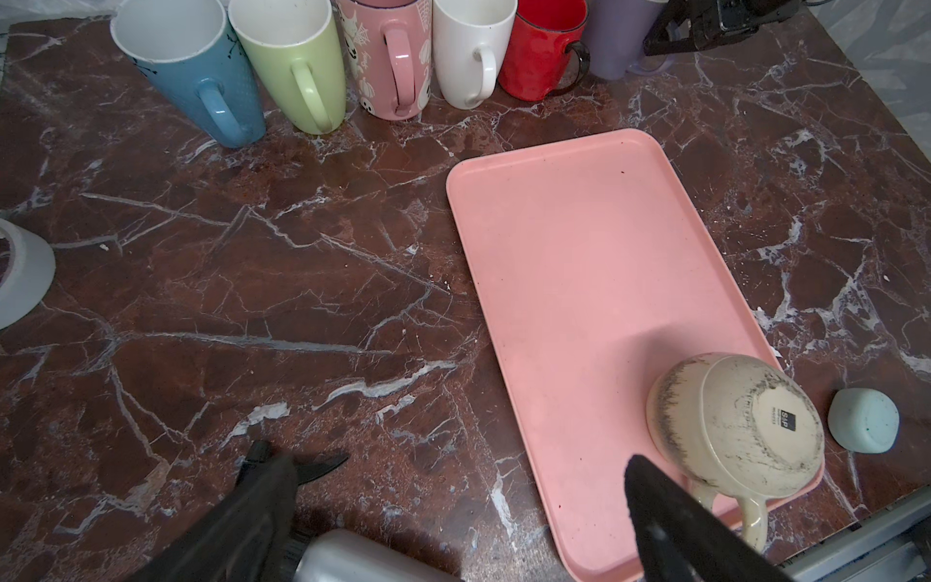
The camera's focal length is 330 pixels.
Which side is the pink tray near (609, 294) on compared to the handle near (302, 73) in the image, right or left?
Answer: right
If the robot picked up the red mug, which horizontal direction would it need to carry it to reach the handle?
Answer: left
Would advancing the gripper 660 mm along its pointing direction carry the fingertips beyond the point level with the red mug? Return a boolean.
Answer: true
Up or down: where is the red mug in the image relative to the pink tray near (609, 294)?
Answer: up
